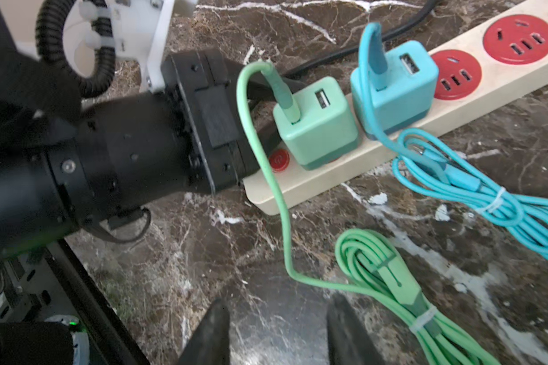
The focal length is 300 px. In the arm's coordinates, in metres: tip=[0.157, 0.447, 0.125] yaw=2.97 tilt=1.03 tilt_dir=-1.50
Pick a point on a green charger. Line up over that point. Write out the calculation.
Green charger: at (318, 125)
Where the gripper would land: (346, 318)
Error right in the picture ≈ 0.007 m (measured in the arm's xy plane; from this camera angle, the point appears left of the landing spot)
Error up in the picture ≈ 0.087 m
Picture right, in the arm's axes = (cos(yaw), sin(yaw)) = (cos(2.97), sin(2.97)) = (-0.985, 0.171)
Picture up, in the arm's axes = (-sin(yaw), cos(yaw)) = (-0.171, -0.985)
Move = error right × picture right + error up × picture up = 0.007 × (-0.985, 0.171) + 0.087 × (-0.171, -0.985) = (-0.022, -0.084) m
Target = tip + move = (0.157, 0.447) + (-0.022, -0.084) = (0.135, 0.363) m
Length of the move = √((-0.022)² + (-0.084)²) = 0.087 m
Lined up to begin with (within 0.02 m)? 0.087 ≥ 0.02, so no
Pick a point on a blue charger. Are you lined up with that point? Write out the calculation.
Blue charger: at (397, 93)
Where the gripper would land: (346, 318)
Error right in the picture ≈ 0.051 m
Error up in the picture ≈ 0.095 m
Picture right, in the arm's axes = (cos(yaw), sin(yaw)) = (cos(2.97), sin(2.97)) = (-0.985, 0.171)
Picture up, in the arm's axes = (-sin(yaw), cos(yaw)) = (-0.171, -0.985)
Move = error right × picture right + error up × picture up = 0.051 × (-0.985, 0.171) + 0.095 × (-0.171, -0.985) = (-0.066, -0.085) m
Target = tip + move = (0.157, 0.447) + (-0.066, -0.085) = (0.091, 0.362) m
Length of the move = √((-0.066)² + (-0.085)²) = 0.108 m
Lined up (within 0.02 m)? 0.108 ≥ 0.02, so no
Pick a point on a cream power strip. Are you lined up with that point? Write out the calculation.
Cream power strip: at (500, 75)
Where the gripper would land: (346, 318)
Error right in the picture ≈ 0.114 m
Error up in the picture ≈ 0.122 m
Picture right, in the arm's axes = (cos(yaw), sin(yaw)) = (cos(2.97), sin(2.97)) = (-0.985, 0.171)
Picture up, in the arm's axes = (-sin(yaw), cos(yaw)) = (-0.171, -0.985)
Move = error right × picture right + error up × picture up = 0.114 × (-0.985, 0.171) + 0.122 × (-0.171, -0.985) = (-0.133, -0.101) m
Target = tip + move = (0.157, 0.447) + (-0.133, -0.101) = (0.024, 0.346) m
Length of the move = √((-0.133)² + (-0.101)²) = 0.167 m
Lined up (within 0.02 m)? 0.167 ≥ 0.02, so no
